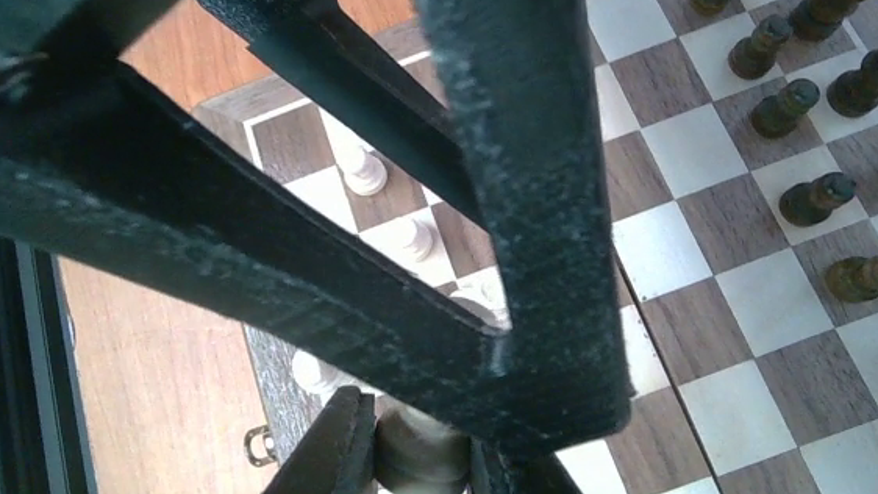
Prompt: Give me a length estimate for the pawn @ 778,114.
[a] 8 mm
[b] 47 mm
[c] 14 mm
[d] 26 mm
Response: d

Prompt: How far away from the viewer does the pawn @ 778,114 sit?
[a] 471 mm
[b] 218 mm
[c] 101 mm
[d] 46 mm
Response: b

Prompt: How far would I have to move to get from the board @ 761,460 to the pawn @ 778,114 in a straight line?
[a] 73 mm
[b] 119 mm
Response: b

